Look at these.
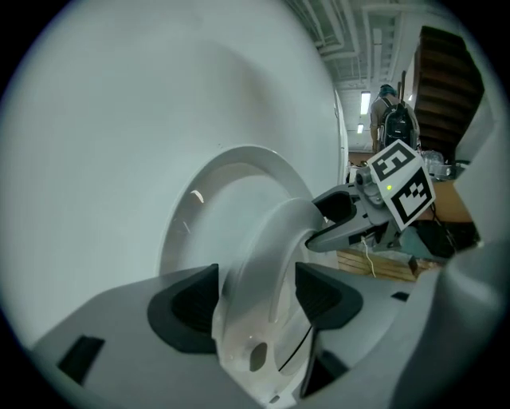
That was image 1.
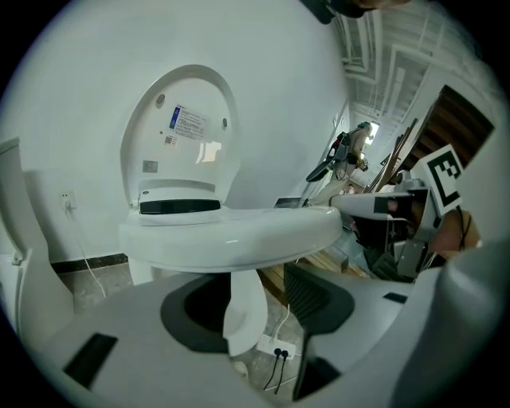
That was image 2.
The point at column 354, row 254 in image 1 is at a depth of 90cm.
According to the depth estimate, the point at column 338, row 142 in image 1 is 151cm from the camera.
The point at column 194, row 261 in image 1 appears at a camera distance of 13cm.
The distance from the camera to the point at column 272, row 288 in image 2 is 73cm.
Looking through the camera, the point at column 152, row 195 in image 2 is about 33cm away.
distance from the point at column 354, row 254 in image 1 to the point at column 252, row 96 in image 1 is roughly 136cm
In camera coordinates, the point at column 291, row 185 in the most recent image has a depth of 150cm.
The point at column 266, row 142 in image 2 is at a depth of 80cm.
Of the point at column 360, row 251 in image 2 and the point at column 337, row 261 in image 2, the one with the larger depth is the point at column 360, row 251 in image 2.
